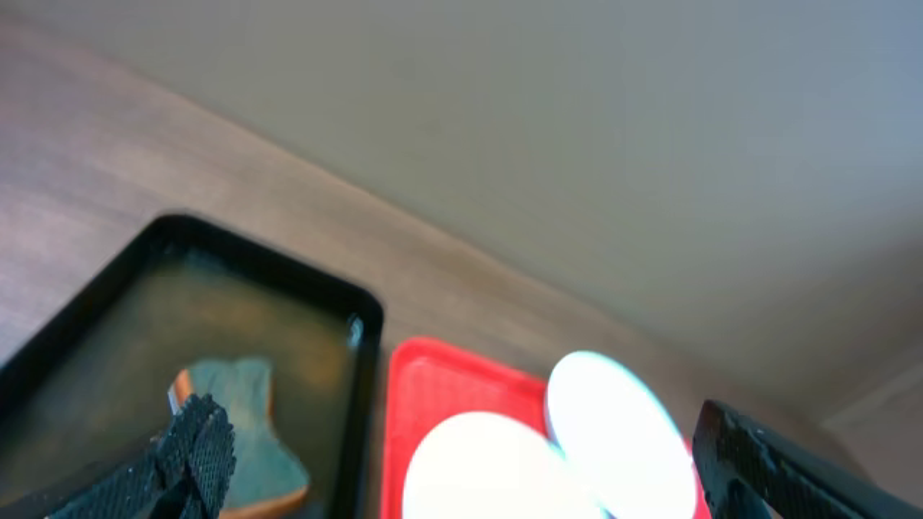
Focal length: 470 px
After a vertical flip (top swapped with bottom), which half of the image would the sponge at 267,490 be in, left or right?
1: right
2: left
2
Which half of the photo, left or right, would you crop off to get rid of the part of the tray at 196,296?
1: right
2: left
2
